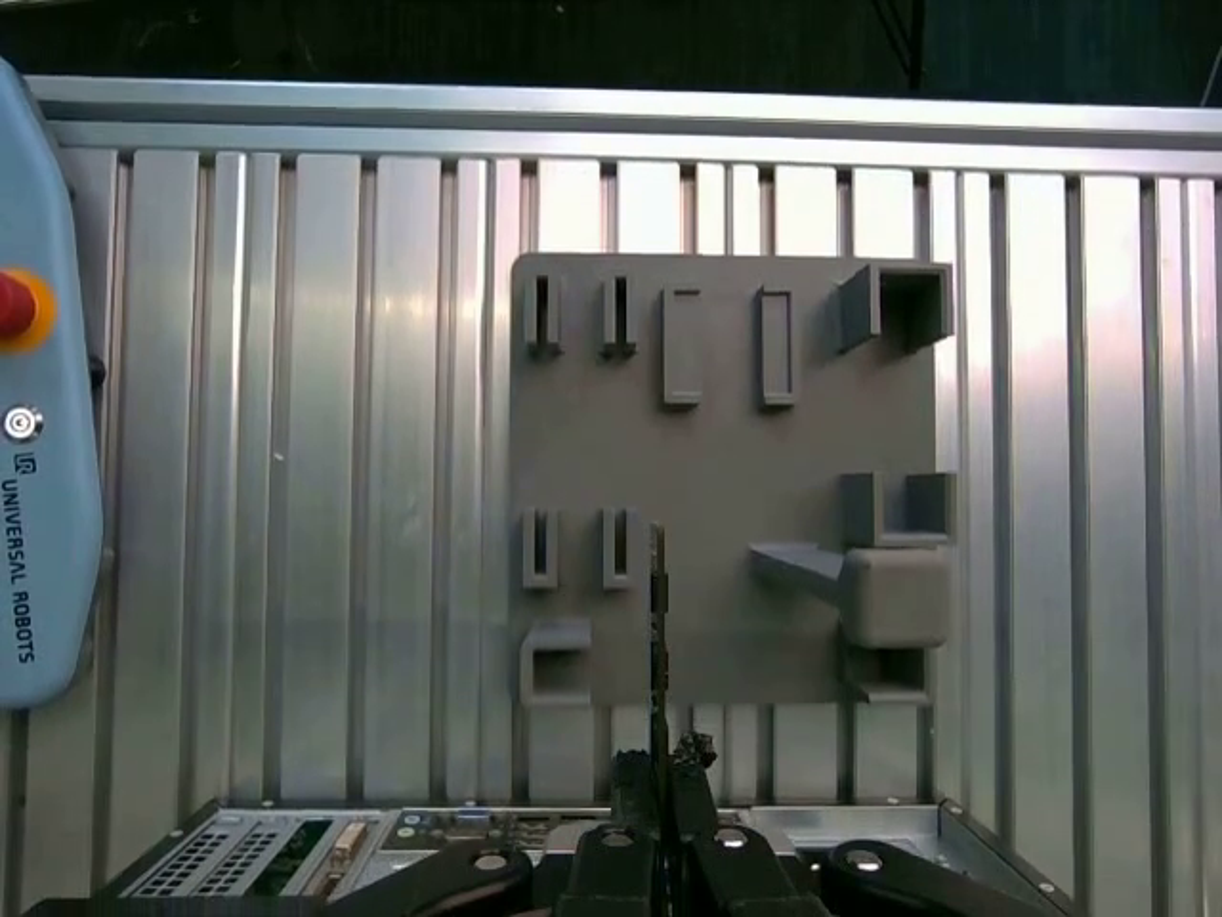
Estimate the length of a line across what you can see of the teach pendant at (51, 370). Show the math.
Physical size ≈ 24.5 cm
Edge pixels: (51, 142), (51, 698)
Apparent size = 698 - 142 = 556 px
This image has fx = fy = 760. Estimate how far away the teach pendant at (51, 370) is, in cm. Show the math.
Depth = focal length · physical size / apparent size = 760 · 24.5 / 556 = 33.5 cm
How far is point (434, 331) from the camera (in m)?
0.367
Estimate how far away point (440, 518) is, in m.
0.364
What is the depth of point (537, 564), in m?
0.345
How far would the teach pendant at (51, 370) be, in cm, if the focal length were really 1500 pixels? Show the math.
Depth = focal length · physical size / apparent size = 1500 · 24.5 / 556 = 66.1 cm
